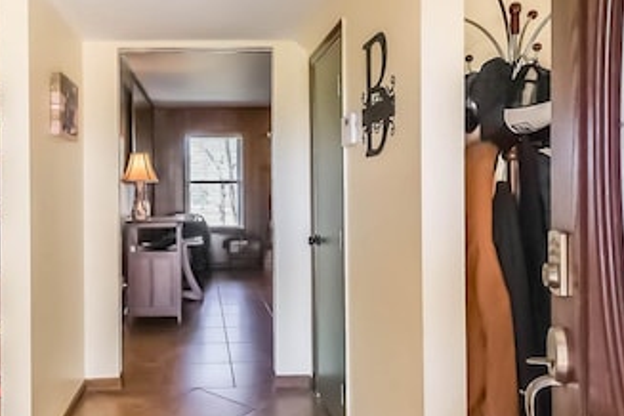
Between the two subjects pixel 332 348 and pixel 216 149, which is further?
pixel 216 149

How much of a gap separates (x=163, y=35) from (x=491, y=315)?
2383mm

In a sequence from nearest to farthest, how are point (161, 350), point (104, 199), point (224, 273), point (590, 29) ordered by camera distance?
point (590, 29) < point (104, 199) < point (161, 350) < point (224, 273)

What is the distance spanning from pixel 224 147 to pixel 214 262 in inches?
67.1

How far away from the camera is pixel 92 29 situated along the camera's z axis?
128 inches

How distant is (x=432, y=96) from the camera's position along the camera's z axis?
1866 millimetres

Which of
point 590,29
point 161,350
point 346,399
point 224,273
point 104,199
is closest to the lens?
point 590,29

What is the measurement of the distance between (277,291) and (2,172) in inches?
76.4

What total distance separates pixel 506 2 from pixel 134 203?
4475mm

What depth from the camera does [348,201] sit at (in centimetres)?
285

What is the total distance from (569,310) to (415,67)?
107 cm

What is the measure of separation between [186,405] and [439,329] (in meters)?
2.04

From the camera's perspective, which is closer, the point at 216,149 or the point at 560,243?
the point at 560,243

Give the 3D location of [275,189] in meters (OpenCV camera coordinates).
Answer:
(-0.24, -0.11, 3.86)

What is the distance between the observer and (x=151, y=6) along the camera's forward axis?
285 cm

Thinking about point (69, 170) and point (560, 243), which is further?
point (69, 170)

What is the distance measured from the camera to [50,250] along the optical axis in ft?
9.01

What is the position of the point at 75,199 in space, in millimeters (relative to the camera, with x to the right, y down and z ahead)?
(-1346, -47, 3318)

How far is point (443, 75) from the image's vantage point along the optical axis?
6.12 feet

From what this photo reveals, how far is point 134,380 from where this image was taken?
12.6 feet

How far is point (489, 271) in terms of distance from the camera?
200 centimetres

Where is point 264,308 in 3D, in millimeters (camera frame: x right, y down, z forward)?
(-508, 1007, 6231)

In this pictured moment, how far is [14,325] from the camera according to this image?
93.5 inches
